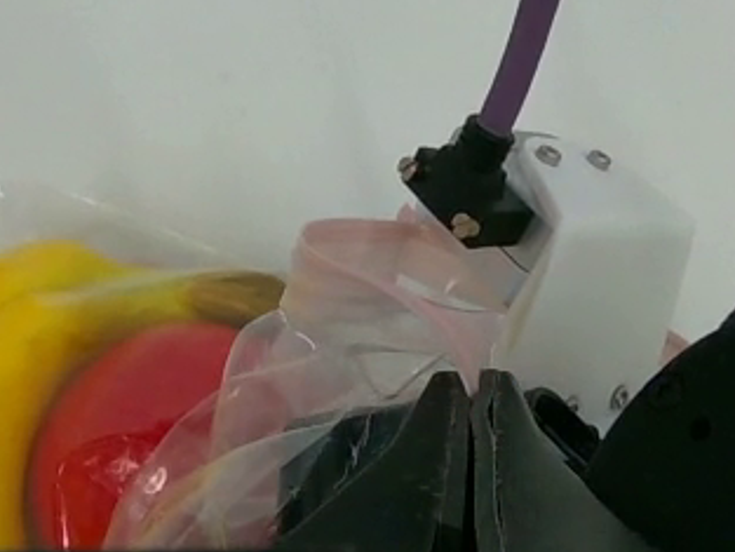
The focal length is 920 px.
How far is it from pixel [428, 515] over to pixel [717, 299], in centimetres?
30.1cm

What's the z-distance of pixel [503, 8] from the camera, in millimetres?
398mm

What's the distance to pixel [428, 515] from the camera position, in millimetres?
88mm

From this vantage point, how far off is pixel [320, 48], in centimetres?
37.5cm

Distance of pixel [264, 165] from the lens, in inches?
13.8in

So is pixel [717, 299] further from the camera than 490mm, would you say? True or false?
false

